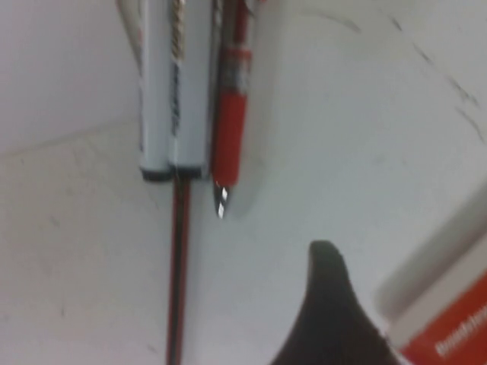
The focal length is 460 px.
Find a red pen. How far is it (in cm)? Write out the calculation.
Location: (227, 127)
Edge pixels: (218, 107), (245, 109)
Span in the image = √((245 - 218)² + (109 - 107)²) = 27 px
Physical span ≈ 1.2 cm
Depth = focal length · physical span / span in the image = 460 · 1.2 / 27 = 20.4 cm
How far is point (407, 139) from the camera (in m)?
0.21
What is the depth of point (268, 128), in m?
0.21
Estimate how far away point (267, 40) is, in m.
0.20
